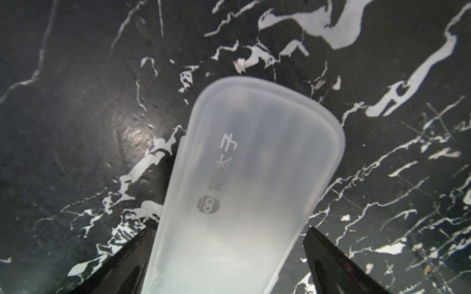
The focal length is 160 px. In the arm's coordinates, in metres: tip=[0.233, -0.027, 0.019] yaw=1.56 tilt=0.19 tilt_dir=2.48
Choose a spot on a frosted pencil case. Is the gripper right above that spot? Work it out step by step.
Frosted pencil case: at (254, 142)
Going straight down, the gripper lands at: (229, 226)
Error right in the picture ~ 0.013 m
Error up in the picture ~ 0.051 m
Picture right, in the arm's axes = (cos(yaw), sin(yaw)) = (cos(1.56), sin(1.56)) = (0.011, 1.000)
Picture up, in the arm's axes = (-sin(yaw), cos(yaw)) = (-1.000, 0.011)
Move = error right * picture right + error up * picture up = 0.013 * (0.011, 1.000) + 0.051 * (-1.000, 0.011) = (-0.051, 0.014) m
New position = tip + move = (0.233, -0.027) + (-0.051, 0.014) = (0.182, -0.013) m
Distance to move = sqrt((-0.051)**2 + 0.014**2) = 0.053 m
Lined up (within 0.02 m)? 0.053 >= 0.02, so no
